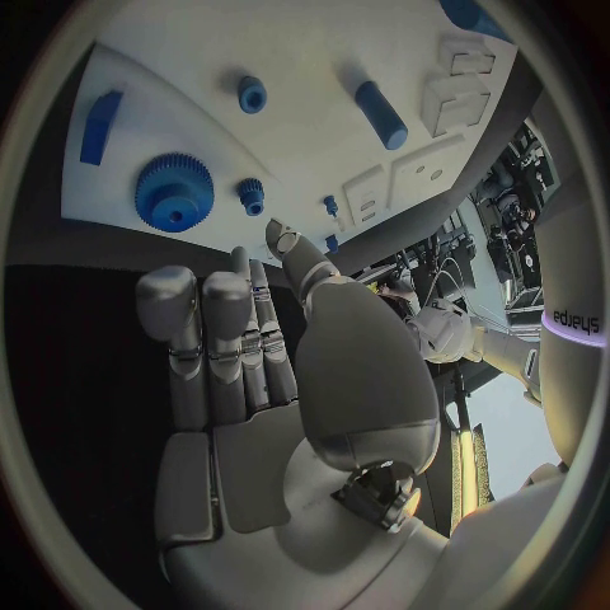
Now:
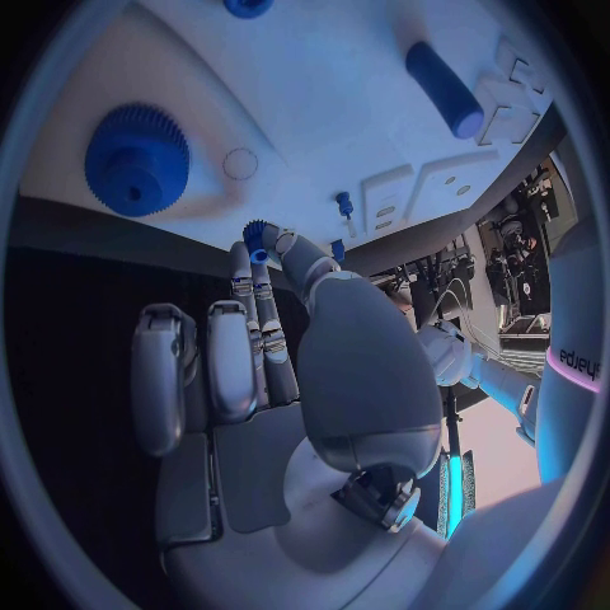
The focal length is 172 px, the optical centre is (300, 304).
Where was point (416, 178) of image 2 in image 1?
[388, 174]
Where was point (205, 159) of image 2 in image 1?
[224, 186]
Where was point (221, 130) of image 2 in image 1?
[235, 166]
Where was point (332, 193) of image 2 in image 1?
[320, 198]
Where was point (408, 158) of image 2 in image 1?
[377, 159]
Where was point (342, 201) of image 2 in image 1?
[329, 203]
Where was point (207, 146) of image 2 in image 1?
[226, 178]
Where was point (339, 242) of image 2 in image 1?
[333, 237]
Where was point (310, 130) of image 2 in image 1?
[296, 158]
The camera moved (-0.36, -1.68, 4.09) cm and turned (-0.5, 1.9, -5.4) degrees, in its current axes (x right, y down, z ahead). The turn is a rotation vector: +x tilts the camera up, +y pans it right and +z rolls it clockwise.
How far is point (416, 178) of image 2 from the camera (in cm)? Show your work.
In image 1: (388, 174)
Lens distortion: too large to triangulate
Depth by eye: about 13.4 cm
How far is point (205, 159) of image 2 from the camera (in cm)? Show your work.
In image 1: (224, 186)
Lens distortion: too large to triangulate
Depth by eye: about 7.9 cm
